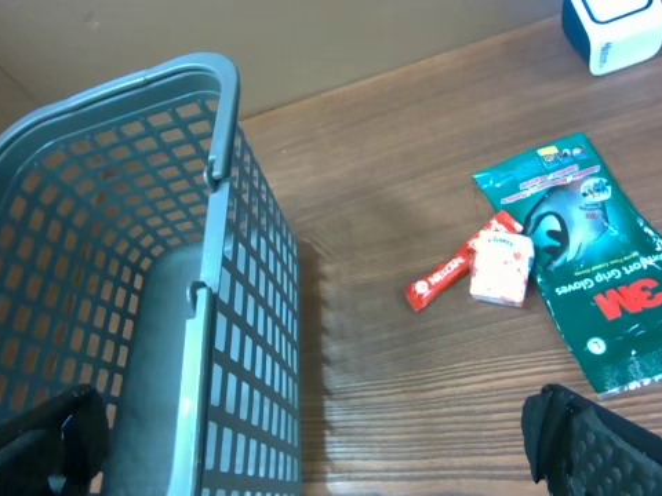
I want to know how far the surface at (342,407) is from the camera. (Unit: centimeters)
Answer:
49.0 cm.
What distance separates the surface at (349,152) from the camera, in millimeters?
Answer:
680 mm.
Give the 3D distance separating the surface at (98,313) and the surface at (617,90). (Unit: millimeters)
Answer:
727 mm.
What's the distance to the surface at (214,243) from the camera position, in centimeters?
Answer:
30.6 cm.
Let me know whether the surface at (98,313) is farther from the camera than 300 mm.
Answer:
Yes.
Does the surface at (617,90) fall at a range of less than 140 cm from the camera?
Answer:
Yes.
